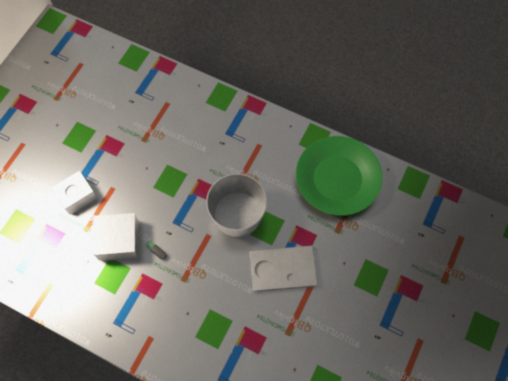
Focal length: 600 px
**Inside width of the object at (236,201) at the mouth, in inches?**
4.4

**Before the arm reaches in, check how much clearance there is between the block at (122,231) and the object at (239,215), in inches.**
5.7

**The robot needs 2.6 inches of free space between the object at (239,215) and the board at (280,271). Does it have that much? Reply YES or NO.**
NO

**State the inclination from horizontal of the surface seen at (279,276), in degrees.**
0

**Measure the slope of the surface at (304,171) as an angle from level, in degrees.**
31

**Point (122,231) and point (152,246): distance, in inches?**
2.6

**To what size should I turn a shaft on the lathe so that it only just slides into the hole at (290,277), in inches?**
0.6

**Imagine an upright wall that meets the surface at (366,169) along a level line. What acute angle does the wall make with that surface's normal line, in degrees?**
27

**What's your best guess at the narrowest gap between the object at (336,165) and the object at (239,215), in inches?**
3.2

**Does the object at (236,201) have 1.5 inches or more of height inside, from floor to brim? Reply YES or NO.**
YES

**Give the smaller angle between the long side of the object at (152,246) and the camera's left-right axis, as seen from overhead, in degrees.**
39

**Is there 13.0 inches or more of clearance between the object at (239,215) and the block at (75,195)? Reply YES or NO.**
NO

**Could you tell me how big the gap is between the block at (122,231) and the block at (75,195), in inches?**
2.0

